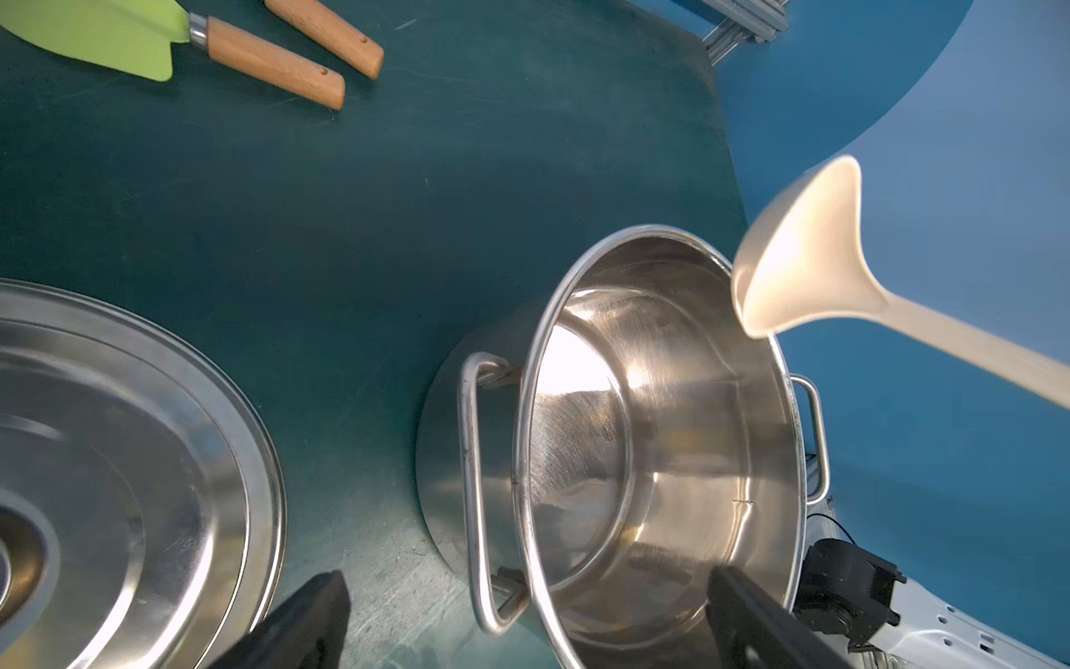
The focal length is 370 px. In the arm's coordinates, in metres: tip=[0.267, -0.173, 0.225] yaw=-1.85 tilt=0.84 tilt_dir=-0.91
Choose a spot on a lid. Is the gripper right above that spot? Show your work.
Lid: pixel (142, 507)
Spot straight below the gripper: (465, 524)
Offset right in the picture ≈ -0.115 m
Offset up in the picture ≈ -0.008 m, after correcting for the viewing angle (in raw pixels, the point is above the landing spot)
Picture right, in the arm's axes = (cos(yaw), sin(yaw)) = (cos(-1.85), sin(-1.85)) = (-0.276, -0.961)
Picture up, in the arm's axes = (-sin(yaw), cos(yaw)) = (0.961, -0.276)
Move = offset right × picture right + offset up × picture up = -0.115 × (-0.276, -0.961) + (-0.008) × (0.961, -0.276) = (0.024, 0.113) m
New position = tip + move = (0.267, -0.173) + (0.024, 0.113) = (0.291, -0.060) m
Length of the move = √(0.024² + 0.113²) = 0.116 m
Lined up (within 0.02 m)? 0.116 ≥ 0.02, so no
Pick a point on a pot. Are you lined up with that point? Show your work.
Pot: pixel (626, 475)
Spot straight below the gripper: (465, 524)
Offset right in the picture ≈ 0.261 m
Offset up in the picture ≈ -0.023 m, after correcting for the viewing angle (in raw pixels, the point is above the landing spot)
Picture right, in the arm's axes = (cos(yaw), sin(yaw)) = (cos(-1.85), sin(-1.85)) = (-0.276, -0.961)
Picture up, in the arm's axes = (-sin(yaw), cos(yaw)) = (0.961, -0.276)
Move = offset right × picture right + offset up × picture up = 0.261 × (-0.276, -0.961) + (-0.023) × (0.961, -0.276) = (-0.094, -0.244) m
New position = tip + move = (0.267, -0.173) + (-0.094, -0.244) = (0.173, -0.417) m
Length of the move = √((-0.094)² + (-0.244)²) = 0.261 m
Lined up (within 0.02 m)? 0.261 ≥ 0.02, so no
